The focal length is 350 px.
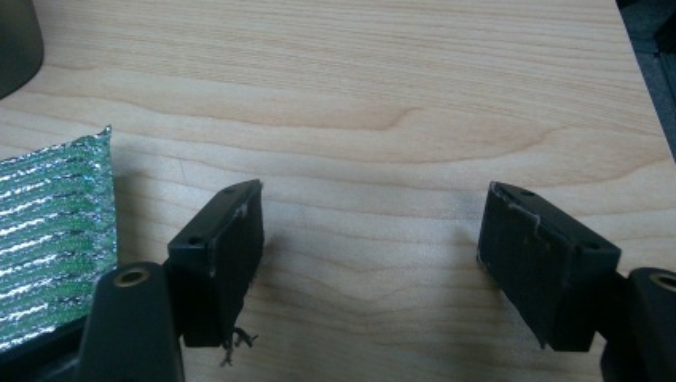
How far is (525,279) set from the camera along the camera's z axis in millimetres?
73

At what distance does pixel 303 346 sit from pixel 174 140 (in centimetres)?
8.5

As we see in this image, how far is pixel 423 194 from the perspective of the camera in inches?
4.52

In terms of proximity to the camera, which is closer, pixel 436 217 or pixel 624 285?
pixel 624 285

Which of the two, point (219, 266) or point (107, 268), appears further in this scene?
point (107, 268)

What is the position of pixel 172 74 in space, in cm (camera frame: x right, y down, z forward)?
(-6.8, -4.8, 14.3)

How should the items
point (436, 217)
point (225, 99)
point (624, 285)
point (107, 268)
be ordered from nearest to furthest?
point (624, 285), point (107, 268), point (436, 217), point (225, 99)

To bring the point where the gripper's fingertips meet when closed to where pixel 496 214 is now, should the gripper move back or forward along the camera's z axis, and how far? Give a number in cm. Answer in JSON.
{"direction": "back", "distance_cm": 2.9}

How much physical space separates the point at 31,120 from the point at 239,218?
116mm

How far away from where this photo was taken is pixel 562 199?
0.374ft

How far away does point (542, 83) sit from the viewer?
0.140 m

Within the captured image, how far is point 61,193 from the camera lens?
0.336 feet

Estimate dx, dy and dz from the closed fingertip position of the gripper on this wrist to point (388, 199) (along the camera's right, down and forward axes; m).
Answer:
(0.008, -0.004, 0.002)

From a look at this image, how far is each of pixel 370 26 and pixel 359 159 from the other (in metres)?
0.074

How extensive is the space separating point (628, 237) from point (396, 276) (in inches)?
2.94

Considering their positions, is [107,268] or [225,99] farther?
[225,99]

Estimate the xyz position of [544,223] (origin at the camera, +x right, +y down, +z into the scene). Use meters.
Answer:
(0.041, 0.007, 0.068)

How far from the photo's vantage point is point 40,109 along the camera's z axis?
5.28 inches

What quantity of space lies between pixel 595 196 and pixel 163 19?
192mm

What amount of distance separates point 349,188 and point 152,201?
0.066 meters

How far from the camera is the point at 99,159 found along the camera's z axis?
0.349ft

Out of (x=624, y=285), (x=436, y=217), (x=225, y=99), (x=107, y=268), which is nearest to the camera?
(x=624, y=285)

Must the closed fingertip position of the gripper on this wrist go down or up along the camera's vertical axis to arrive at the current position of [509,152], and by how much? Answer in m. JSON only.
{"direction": "up", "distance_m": 0.020}

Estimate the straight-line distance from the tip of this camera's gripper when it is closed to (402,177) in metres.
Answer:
0.018

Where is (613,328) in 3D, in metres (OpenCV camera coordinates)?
(0.049, 0.024, 0.061)

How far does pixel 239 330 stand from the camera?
0.094 metres

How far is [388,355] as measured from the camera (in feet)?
0.300
